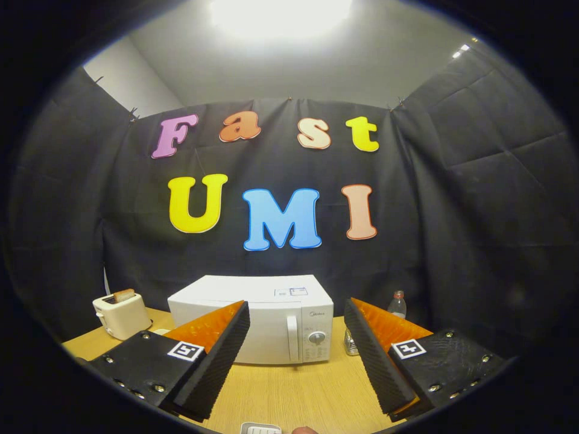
camera depth of the spot at <419, 305> (centimeters): 69.9
sensor-to-spot at <305, 255> distance (centimeters): 84.7
the spot at <210, 226> camera distance (centimeters): 83.5
